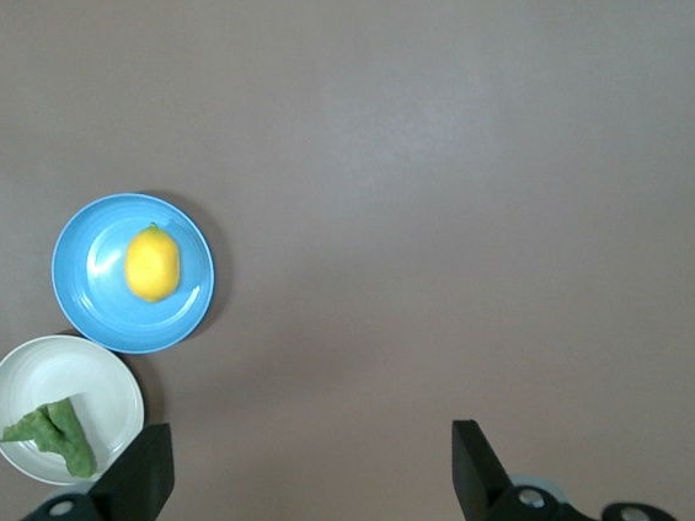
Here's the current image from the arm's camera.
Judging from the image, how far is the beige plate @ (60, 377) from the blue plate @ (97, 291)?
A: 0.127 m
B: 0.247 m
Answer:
A
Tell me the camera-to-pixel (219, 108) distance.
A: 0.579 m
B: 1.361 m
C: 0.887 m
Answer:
A
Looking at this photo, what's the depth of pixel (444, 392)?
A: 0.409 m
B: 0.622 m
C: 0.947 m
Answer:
B
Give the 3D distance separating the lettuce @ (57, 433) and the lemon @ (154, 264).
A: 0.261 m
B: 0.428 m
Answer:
A
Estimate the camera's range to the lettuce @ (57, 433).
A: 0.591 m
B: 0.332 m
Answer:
A
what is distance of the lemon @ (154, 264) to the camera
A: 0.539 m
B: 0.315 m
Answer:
A
